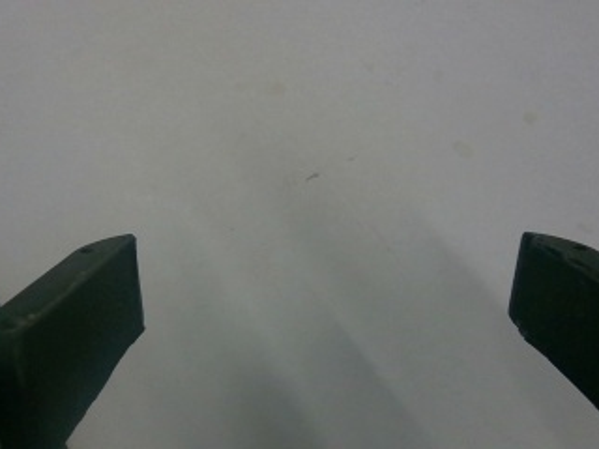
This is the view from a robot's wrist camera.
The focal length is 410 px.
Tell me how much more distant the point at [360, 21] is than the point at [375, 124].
3.0 cm.

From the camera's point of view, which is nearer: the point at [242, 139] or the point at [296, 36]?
The point at [242, 139].

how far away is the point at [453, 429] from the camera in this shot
13.7 cm.

